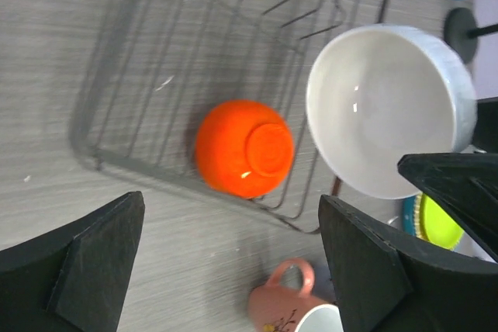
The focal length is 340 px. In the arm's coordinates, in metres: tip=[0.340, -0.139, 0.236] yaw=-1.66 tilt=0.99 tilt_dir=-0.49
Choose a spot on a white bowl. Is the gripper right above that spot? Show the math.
White bowl: pixel (392, 93)
Where the gripper would land: (120, 177)
Offset right in the picture ≈ 0.136 m
Offset up in the picture ≈ 0.063 m
Picture right, in the arm's axes = (cos(yaw), sin(yaw)) = (cos(-1.66), sin(-1.66)) = (-0.089, -0.996)
Picture up, in the arm's axes = (-sin(yaw), cos(yaw)) = (0.996, -0.089)
Move = offset right * picture right + offset up * picture up = 0.136 * (-0.089, -0.996) + 0.063 * (0.996, -0.089) = (0.051, -0.141) m
Target = tip + move = (0.340, -0.139) + (0.051, -0.141) = (0.391, -0.280) m
Distance to move = sqrt(0.051^2 + (-0.141)^2) = 0.150 m
Lined up (within 0.02 m)? 0.150 >= 0.02, so no
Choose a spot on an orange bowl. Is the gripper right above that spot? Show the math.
Orange bowl: pixel (243, 147)
Where the gripper would land: (120, 177)
Offset right in the picture ≈ 0.098 m
Offset up in the picture ≈ 0.030 m
Picture right, in the arm's axes = (cos(yaw), sin(yaw)) = (cos(-1.66), sin(-1.66)) = (-0.089, -0.996)
Picture up, in the arm's axes = (-sin(yaw), cos(yaw)) = (0.996, -0.089)
Move = offset right * picture right + offset up * picture up = 0.098 * (-0.089, -0.996) + 0.030 * (0.996, -0.089) = (0.021, -0.100) m
Target = tip + move = (0.340, -0.139) + (0.021, -0.100) = (0.361, -0.239) m
Distance to move = sqrt(0.021^2 + (-0.100)^2) = 0.102 m
Lined up (within 0.02 m)? 0.102 >= 0.02, so no
